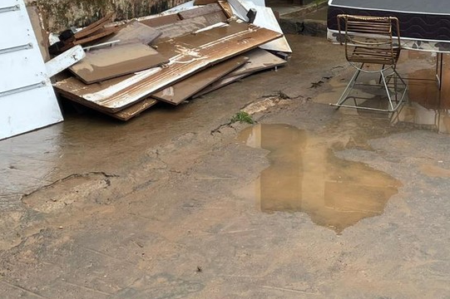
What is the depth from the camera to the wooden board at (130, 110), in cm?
562.9
